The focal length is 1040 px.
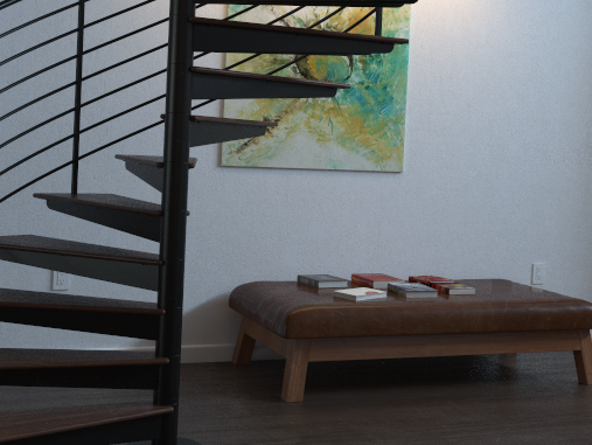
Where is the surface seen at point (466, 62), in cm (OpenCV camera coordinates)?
(101, -95, 606)

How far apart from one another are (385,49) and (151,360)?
5.27 ft

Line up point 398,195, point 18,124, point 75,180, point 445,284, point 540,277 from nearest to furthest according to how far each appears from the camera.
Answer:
point 75,180
point 18,124
point 445,284
point 398,195
point 540,277

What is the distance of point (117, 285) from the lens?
546cm

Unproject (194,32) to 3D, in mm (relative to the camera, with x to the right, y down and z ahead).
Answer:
(-389, -730, 3949)

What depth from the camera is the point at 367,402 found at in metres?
4.93

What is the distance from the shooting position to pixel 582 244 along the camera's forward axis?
6469 mm

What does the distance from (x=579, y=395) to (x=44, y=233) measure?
283 centimetres

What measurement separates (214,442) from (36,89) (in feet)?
6.86

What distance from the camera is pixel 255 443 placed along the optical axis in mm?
4217

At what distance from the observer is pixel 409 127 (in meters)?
5.97

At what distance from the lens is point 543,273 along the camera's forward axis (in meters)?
6.38

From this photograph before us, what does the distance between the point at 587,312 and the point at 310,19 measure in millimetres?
2175

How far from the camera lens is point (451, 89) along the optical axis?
19.8ft

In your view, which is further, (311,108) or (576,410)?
(311,108)

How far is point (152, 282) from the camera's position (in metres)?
4.04

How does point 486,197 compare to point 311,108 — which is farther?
point 486,197

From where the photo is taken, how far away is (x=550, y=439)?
443 centimetres

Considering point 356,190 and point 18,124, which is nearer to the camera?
point 18,124

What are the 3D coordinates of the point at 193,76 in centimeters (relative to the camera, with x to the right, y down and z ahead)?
(-40, -56, 398)

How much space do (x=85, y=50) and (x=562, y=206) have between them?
316cm

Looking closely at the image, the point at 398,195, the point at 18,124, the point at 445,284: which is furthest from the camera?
the point at 398,195

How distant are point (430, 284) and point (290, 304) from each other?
97 cm
